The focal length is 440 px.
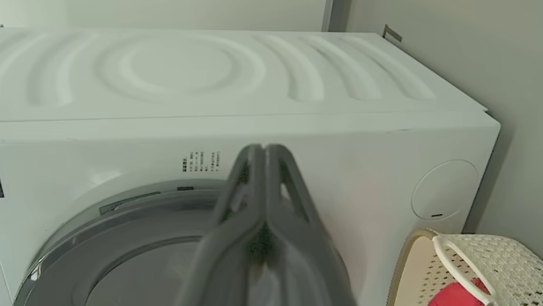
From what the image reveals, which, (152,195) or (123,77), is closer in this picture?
(152,195)

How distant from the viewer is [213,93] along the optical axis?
625mm

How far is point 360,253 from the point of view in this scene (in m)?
0.626

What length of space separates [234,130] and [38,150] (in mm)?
226

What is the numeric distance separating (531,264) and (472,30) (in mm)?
365

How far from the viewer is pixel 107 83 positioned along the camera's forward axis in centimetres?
60.5

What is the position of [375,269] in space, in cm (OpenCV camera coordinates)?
(15.2, 17.3, 64.6)

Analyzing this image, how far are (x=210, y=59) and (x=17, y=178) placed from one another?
13.68 inches

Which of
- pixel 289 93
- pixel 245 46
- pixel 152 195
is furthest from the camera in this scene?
pixel 245 46

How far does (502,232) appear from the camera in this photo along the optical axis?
0.611 m

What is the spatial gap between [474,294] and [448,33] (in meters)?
0.454

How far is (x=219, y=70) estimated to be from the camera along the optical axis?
68.2 centimetres

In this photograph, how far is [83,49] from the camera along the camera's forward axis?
700mm

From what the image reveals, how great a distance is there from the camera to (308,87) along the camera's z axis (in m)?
0.635

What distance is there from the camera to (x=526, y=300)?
1.565 ft

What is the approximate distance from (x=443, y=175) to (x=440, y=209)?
5.5 centimetres

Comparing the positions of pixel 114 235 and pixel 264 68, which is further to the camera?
pixel 264 68

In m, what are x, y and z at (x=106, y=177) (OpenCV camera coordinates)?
(-0.199, 0.030, 0.505)

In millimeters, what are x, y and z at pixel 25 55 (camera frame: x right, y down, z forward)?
(-392, -156, 661)

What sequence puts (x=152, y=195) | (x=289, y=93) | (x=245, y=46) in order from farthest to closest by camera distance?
1. (x=245, y=46)
2. (x=289, y=93)
3. (x=152, y=195)

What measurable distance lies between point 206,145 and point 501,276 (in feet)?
1.215

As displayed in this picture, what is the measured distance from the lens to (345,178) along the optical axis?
56.1cm

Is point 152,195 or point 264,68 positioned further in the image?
point 264,68
